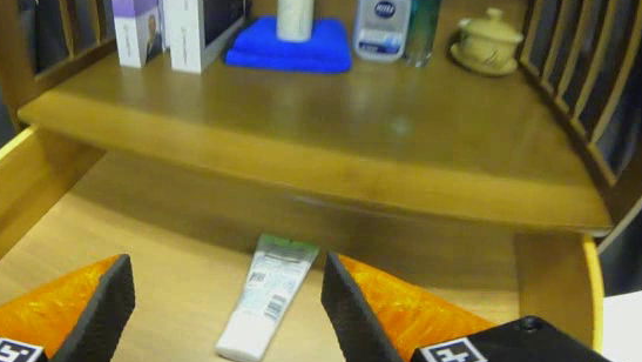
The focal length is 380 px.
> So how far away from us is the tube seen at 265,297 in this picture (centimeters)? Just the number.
28.1
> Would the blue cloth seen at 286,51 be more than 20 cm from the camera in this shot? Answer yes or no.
Yes.
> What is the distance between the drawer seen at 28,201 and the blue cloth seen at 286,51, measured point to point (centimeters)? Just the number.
32.2
